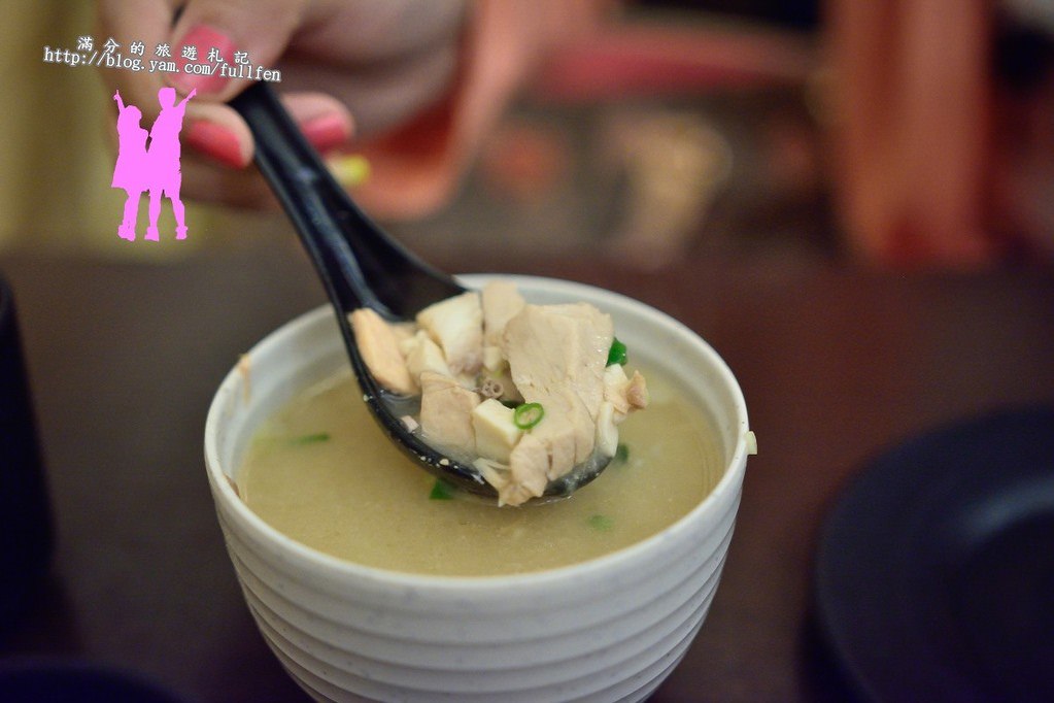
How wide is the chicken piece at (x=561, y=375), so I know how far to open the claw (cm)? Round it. Just about 2 cm.
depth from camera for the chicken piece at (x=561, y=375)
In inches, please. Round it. 11 in.
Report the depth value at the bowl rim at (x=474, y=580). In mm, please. The camera is 239 mm from the bowl rim at (x=474, y=580).
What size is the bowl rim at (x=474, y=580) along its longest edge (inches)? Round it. Roughly 4 in.
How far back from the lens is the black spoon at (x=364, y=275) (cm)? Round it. Somewhere near 32 cm.
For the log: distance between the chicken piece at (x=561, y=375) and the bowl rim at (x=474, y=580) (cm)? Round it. Somewhere around 6 cm.
